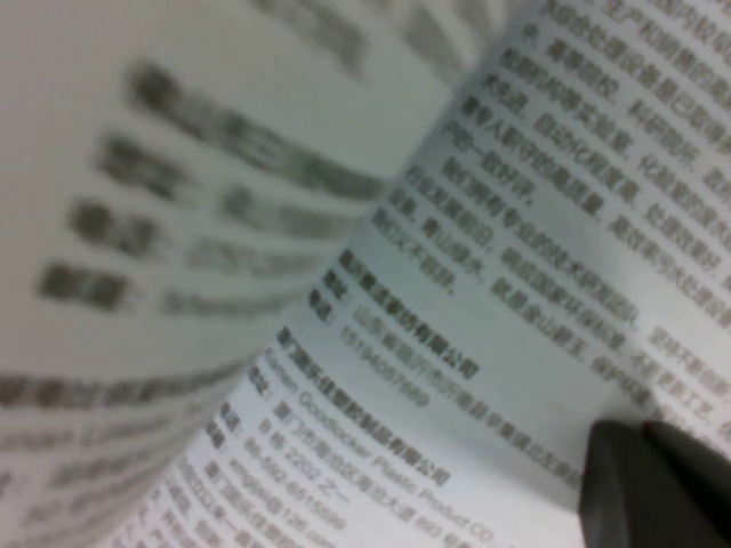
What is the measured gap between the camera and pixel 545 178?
0.110m

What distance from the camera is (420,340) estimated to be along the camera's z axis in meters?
0.115

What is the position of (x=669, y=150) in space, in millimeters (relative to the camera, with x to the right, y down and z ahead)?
(47, -21, 106)

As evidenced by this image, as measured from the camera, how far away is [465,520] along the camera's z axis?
0.393 ft

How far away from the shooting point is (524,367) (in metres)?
0.114

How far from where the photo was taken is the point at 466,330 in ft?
0.373

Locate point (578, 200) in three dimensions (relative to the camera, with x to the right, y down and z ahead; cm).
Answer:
(3.4, -1.4, 11.0)

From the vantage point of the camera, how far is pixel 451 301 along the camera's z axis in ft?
0.373

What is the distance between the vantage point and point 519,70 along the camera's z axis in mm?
108

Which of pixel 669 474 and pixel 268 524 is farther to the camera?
pixel 268 524

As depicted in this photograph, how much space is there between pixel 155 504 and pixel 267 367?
0.041 metres

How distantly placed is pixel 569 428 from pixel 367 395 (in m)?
0.034

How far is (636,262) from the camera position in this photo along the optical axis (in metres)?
0.110

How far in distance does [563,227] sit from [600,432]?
33mm

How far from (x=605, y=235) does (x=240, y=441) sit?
0.073 meters

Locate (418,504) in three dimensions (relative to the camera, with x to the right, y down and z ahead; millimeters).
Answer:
(10, 37, 120)

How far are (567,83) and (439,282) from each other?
3.6cm

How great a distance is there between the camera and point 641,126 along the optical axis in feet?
0.348
